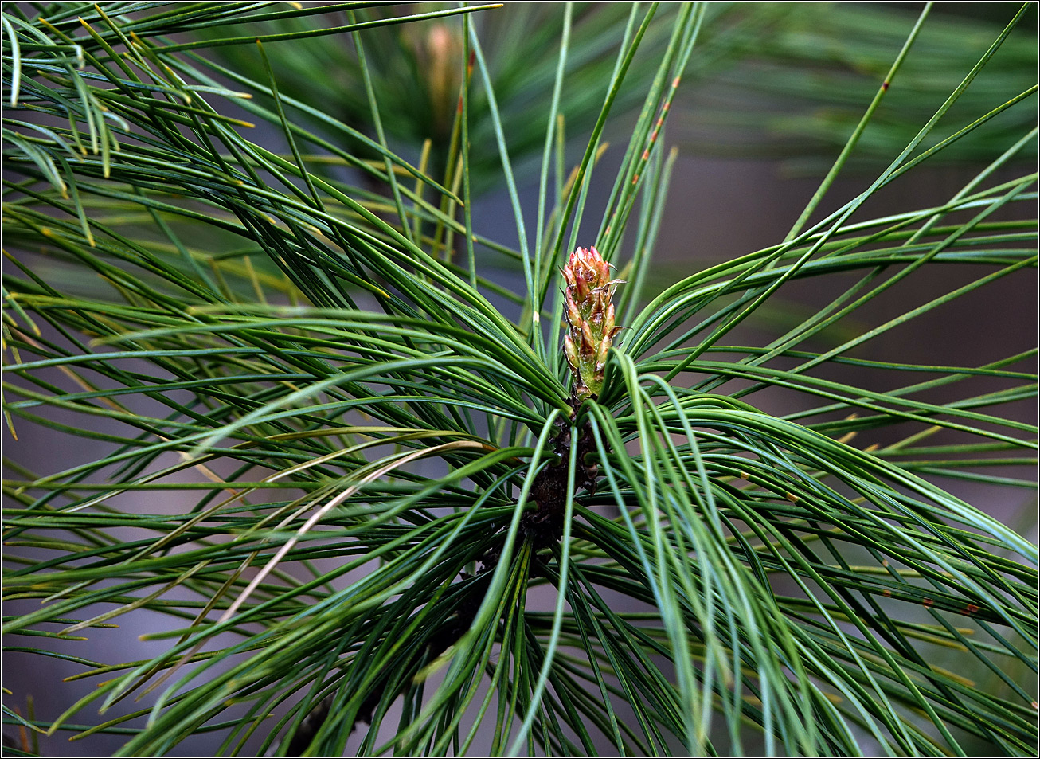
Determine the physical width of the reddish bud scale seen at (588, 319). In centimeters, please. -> 1.0
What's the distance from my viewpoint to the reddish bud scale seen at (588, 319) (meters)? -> 0.208
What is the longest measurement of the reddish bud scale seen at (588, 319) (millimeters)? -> 31
